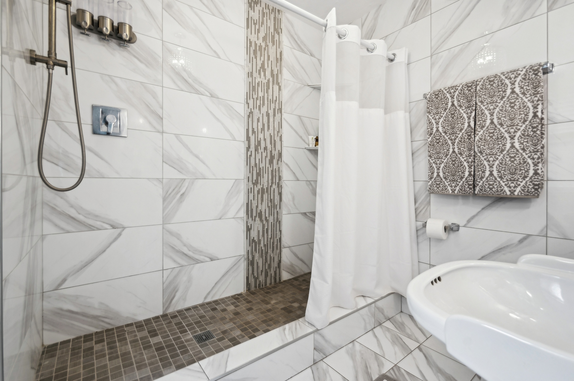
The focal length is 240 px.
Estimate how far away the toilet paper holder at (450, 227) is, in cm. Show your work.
Endpoints: (422, 223), (459, 227)
Actual size ≈ 26.2 cm
Apparent size = √((459 − 422)² + (227 − 223)²) = 37 px
Depth = focal length × actual size / apparent size = 240 × 26.2 / 37 = 169.9 cm
